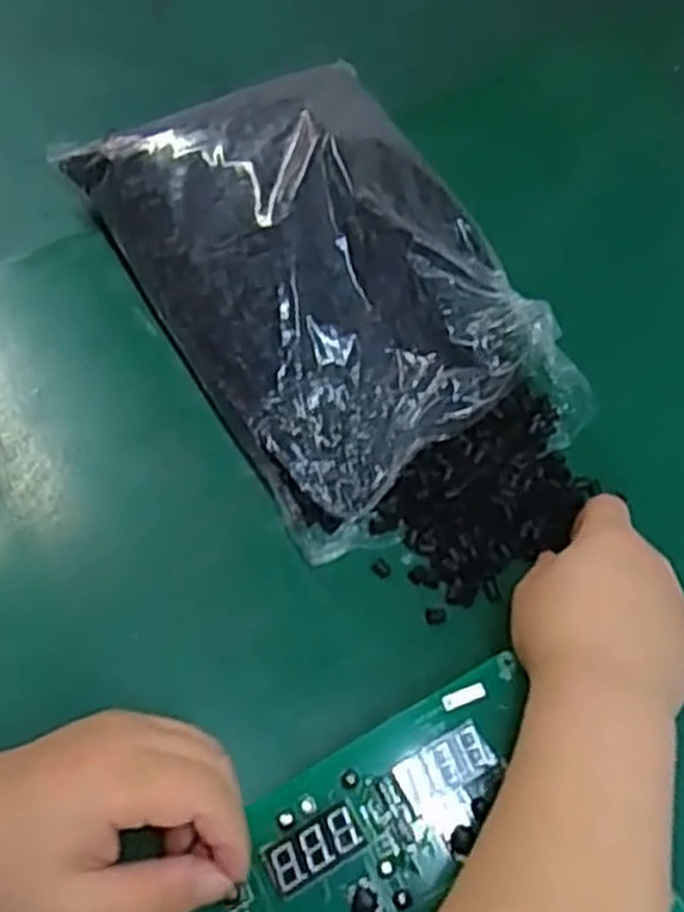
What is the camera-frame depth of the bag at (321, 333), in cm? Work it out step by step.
Opposite edges: (194, 105), (501, 585)
Actual size across the view ≈ 32.2 cm
Size in pixels = √((501 − 194)² + (585 − 105)²) = 570 px
Focal length ≈ 900 px
Depth = focal length × actual size ÷ size in pixels = 900 × 32.2 ÷ 570 = 50.8 cm
